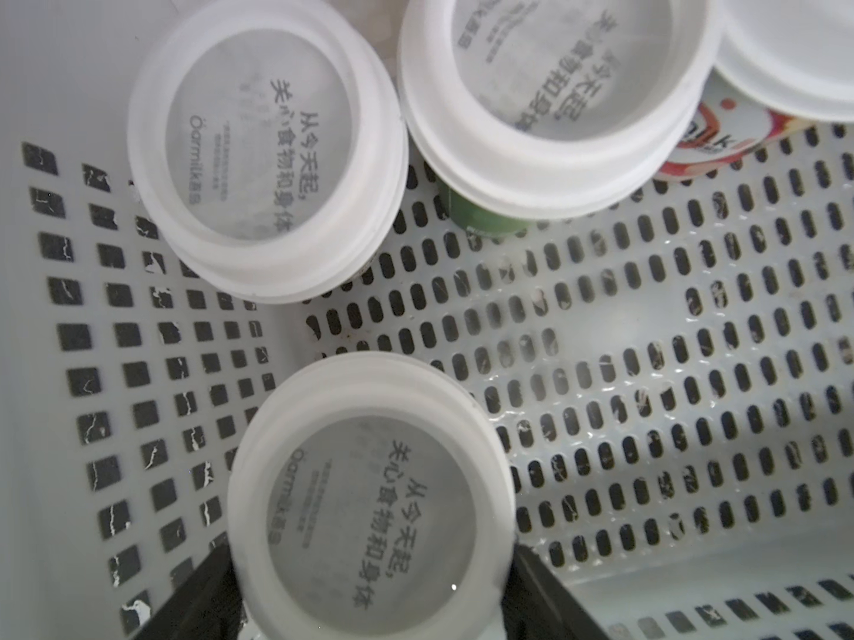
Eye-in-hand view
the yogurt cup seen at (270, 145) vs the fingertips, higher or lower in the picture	higher
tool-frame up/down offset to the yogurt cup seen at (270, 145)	up by 8.5 cm
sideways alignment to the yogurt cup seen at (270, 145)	left by 2.7 cm
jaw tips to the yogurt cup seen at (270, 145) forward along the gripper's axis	5.0 cm
